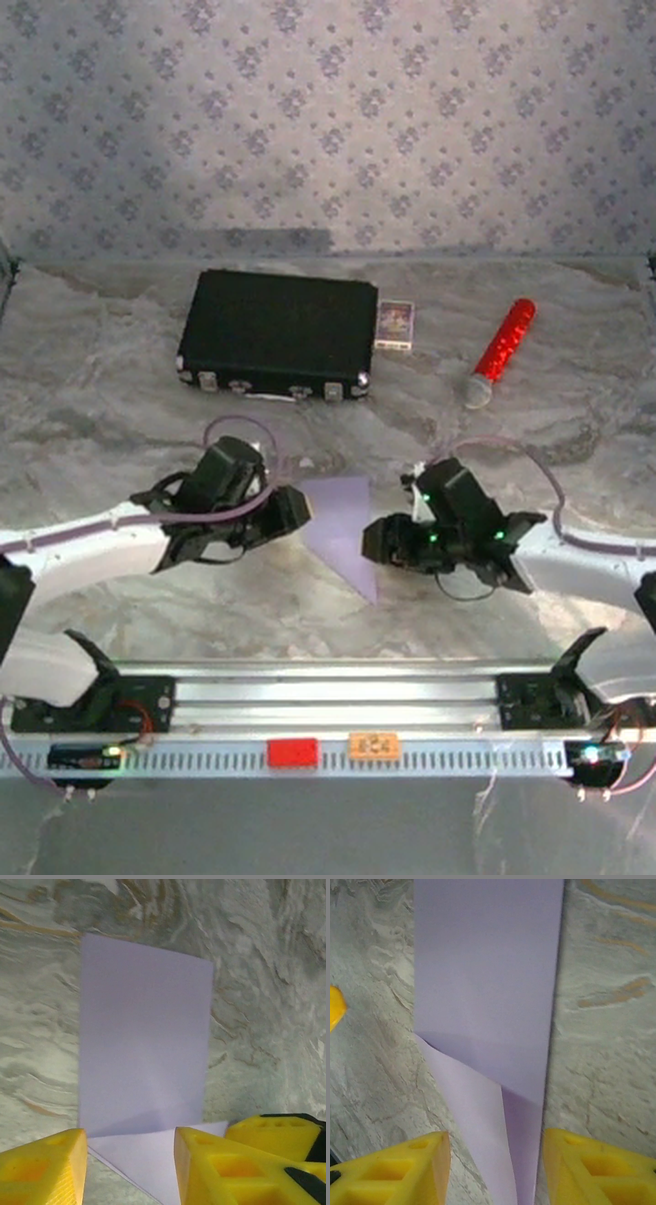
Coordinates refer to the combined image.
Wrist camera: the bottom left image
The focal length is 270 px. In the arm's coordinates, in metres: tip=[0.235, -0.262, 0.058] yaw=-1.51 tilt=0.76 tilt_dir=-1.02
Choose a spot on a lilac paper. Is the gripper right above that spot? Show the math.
Lilac paper: at (142, 1036)
Spot straight below the gripper: (68, 1107)
Error right in the image ≈ 0.047 m
Error up in the image ≈ 0.031 m
Image right, in the arm's axes = (cos(yaw), sin(yaw)) = (cos(-1.51), sin(-1.51)) = (0.061, -0.998)
Image up, in the arm's axes = (-sin(yaw), cos(yaw)) = (0.998, 0.061)
Move = error right × image right + error up × image up = 0.047 × (0.061, -0.998) + 0.031 × (0.998, 0.061) = (0.034, -0.045) m
New position = tip + move = (0.235, -0.262) + (0.034, -0.045) = (0.269, -0.307) m
Length of the move = √(0.034² + (-0.045)²) = 0.056 m
Lined up (within 0.02 m)? 0.056 ≥ 0.02, so no
